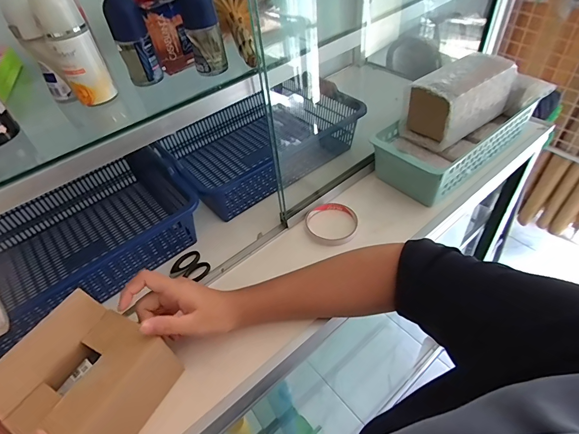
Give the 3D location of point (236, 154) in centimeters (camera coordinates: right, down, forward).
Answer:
(-10.8, -12.6, 71.8)

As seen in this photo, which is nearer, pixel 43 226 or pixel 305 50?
pixel 43 226

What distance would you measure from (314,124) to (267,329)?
47.0 cm

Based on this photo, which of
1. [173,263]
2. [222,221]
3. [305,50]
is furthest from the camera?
[305,50]

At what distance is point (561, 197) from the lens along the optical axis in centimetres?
174.6

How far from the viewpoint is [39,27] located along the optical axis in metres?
0.326

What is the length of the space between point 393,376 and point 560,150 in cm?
126.3

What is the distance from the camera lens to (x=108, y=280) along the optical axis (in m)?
0.534

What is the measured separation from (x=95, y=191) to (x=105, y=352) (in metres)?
0.401

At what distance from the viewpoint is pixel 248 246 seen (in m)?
0.551

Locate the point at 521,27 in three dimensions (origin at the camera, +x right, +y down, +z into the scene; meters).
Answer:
(1.003, -0.823, 1.537)

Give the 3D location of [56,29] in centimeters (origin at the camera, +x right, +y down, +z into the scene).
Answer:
(-21.7, -17.5, 33.1)

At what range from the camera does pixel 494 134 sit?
585mm

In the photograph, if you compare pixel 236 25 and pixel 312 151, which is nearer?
pixel 236 25

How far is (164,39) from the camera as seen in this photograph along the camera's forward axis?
1.281 feet

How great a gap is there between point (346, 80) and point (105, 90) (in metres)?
0.740

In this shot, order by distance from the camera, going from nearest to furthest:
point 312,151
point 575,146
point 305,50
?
point 312,151 → point 575,146 → point 305,50

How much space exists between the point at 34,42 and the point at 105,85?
6.9cm

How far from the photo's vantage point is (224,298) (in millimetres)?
425

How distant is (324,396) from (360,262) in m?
1.112

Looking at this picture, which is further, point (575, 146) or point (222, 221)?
point (575, 146)

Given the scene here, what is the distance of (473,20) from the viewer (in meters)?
1.307

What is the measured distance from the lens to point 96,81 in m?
0.367
